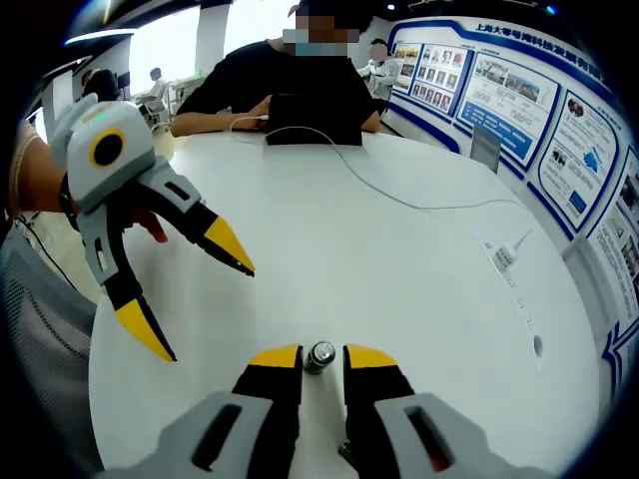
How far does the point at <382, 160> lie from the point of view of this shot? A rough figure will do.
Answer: 44 centimetres
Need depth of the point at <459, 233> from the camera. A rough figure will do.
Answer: 31 centimetres
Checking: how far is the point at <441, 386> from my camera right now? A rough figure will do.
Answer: 15 centimetres
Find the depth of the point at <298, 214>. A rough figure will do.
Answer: 27 centimetres
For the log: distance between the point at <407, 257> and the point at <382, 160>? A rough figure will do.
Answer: 28 centimetres
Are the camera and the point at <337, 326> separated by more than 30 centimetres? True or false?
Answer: false
